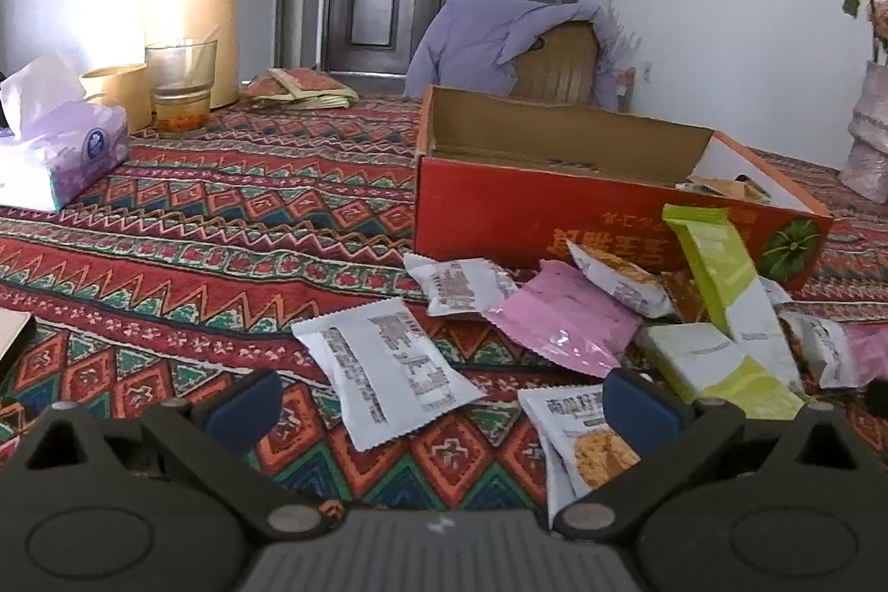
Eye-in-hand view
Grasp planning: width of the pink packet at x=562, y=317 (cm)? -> I'd say 6.2 centimetres.
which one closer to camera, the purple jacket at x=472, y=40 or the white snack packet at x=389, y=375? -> The white snack packet is closest.
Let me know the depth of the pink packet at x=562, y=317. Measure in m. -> Approximately 0.237 metres.
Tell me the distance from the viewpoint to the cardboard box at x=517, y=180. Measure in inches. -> Close to 11.6 inches.
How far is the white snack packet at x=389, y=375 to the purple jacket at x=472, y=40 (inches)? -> Looks like 46.0 inches.
